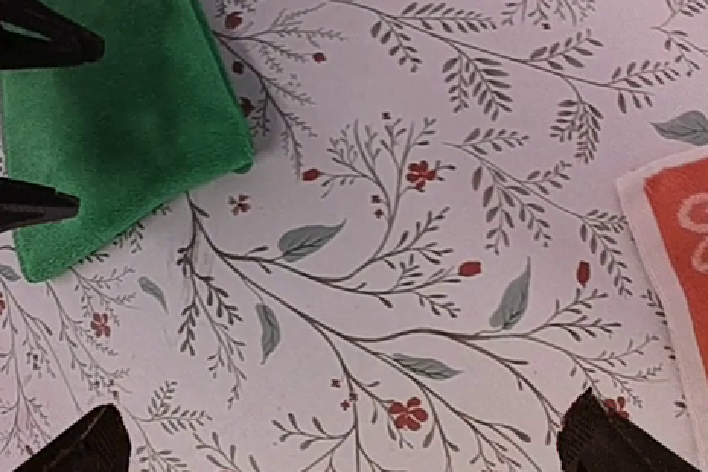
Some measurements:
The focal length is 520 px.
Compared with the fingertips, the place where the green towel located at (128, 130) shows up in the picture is higher.
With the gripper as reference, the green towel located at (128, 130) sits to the left.
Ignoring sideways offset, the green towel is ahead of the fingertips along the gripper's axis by 0.179 metres.
